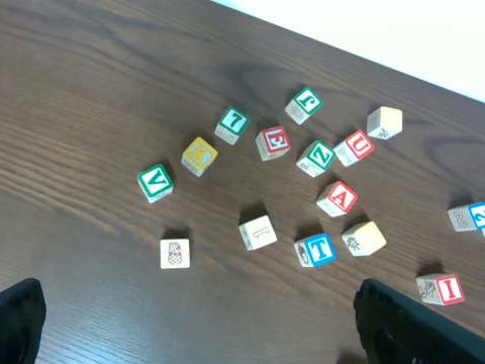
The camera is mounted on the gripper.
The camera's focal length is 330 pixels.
The along-axis distance from the fingertips to the fish-picture cube at pixel [233, 121] works out to 31.5 cm.
Laterally, the fish-picture cube at pixel [233, 121] lies away from the gripper tips by 4.4 cm right.
